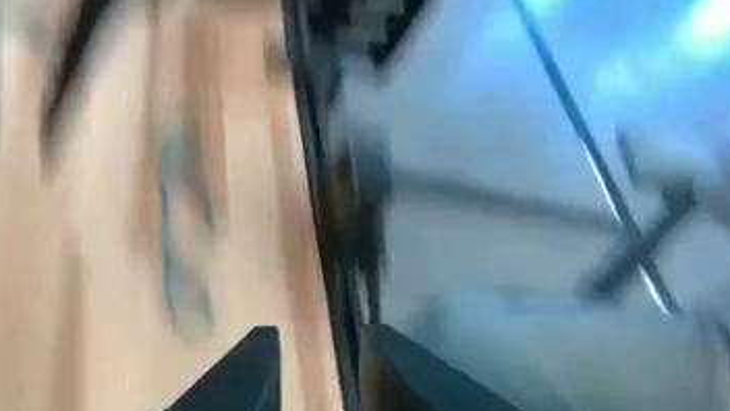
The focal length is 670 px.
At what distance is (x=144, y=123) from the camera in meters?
0.399

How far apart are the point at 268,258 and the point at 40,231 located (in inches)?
4.88

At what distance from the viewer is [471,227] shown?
5.763ft

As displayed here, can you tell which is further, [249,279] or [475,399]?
[249,279]

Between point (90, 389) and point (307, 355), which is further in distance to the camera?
point (307, 355)

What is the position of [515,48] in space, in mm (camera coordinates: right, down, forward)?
(517, -550, 2503)

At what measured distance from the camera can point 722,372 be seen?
696mm

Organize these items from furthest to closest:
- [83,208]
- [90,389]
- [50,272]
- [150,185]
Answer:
1. [150,185]
2. [83,208]
3. [50,272]
4. [90,389]

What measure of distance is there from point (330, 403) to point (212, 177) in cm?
15.1

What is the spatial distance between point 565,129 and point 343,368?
205.8cm

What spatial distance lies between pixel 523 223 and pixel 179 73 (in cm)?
152.4

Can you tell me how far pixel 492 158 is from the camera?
199.1cm

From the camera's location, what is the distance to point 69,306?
300 mm

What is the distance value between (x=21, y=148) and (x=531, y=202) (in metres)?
1.714

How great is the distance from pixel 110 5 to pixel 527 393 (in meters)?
0.538

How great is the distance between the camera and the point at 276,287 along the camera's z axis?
0.366 metres

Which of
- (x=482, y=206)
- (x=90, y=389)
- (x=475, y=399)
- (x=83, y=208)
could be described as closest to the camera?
(x=475, y=399)

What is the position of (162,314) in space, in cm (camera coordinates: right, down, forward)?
(-10.0, 5.4, 32.1)

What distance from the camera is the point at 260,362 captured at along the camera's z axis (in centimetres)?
8.8

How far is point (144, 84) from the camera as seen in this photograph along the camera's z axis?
0.420 m

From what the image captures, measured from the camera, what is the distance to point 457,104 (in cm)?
208.9

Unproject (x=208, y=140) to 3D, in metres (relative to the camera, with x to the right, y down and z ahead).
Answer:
(-0.099, -0.041, 0.416)
